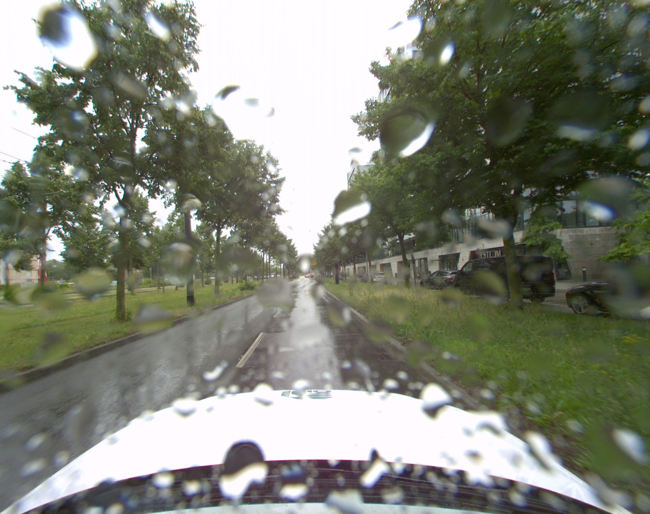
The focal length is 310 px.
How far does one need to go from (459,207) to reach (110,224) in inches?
1199

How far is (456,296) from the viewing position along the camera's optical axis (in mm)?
12161

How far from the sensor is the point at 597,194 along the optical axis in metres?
7.96

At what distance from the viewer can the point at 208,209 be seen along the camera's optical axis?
1985 centimetres

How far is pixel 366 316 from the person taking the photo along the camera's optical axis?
33.0ft

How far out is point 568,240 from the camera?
28664mm

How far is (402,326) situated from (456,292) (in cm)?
703

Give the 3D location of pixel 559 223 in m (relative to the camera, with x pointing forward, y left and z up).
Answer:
(25.79, -18.35, 2.56)

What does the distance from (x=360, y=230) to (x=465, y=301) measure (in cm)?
1732

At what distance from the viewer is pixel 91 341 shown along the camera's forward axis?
614 centimetres

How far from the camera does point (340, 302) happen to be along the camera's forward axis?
1775cm

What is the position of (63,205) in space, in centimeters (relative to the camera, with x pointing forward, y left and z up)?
(1877, 1704, 333)

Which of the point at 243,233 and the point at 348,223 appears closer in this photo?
the point at 243,233

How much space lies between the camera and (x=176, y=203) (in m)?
11.9

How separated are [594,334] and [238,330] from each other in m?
7.87

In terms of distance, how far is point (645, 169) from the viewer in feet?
21.5

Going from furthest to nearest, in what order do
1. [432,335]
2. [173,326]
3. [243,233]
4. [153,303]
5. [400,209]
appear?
[243,233], [153,303], [400,209], [173,326], [432,335]

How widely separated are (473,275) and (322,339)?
10.6 m

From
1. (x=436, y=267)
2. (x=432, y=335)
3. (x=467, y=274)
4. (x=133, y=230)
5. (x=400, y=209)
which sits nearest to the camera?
(x=432, y=335)

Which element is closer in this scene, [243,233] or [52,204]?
[52,204]

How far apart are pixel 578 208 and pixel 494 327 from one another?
3.09m

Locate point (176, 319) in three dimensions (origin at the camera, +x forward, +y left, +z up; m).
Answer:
(9.51, 4.88, -2.02)

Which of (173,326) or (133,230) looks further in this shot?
(133,230)
